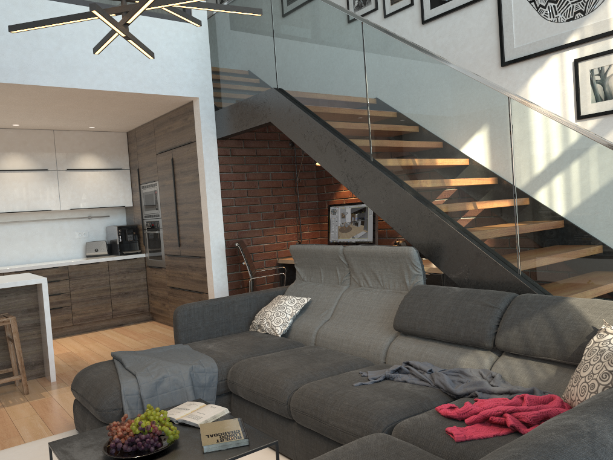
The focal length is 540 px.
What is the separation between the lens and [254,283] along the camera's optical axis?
5.00 meters

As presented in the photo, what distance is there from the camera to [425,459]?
174 centimetres

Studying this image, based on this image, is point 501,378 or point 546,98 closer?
point 501,378

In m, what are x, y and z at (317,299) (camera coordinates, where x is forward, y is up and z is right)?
(3.80, -0.49, 0.07)

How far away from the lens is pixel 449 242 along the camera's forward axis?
3115 mm

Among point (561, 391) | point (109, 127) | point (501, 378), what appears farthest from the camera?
point (109, 127)

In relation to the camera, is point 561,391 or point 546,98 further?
point 546,98

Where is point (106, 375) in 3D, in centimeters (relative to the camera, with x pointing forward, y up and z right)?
(296, -80, -111)

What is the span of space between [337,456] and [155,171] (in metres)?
4.97

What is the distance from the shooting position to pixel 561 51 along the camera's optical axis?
3706 millimetres

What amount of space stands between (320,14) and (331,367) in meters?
2.56

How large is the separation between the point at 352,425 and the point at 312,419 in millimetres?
267

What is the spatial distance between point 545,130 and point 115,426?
7.85 feet

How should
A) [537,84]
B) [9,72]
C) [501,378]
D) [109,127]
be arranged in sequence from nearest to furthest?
[501,378]
[537,84]
[9,72]
[109,127]

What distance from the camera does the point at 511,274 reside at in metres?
2.81

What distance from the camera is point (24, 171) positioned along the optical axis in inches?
241

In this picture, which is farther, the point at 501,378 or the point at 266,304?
the point at 266,304

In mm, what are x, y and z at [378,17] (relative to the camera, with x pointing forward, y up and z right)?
(5050, 1998, 680)

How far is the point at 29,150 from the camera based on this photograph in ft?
20.2

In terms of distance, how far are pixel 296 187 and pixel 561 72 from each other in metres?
2.91

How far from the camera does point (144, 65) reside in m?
4.85

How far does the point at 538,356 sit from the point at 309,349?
1.35 meters

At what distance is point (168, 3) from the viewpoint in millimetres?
2105
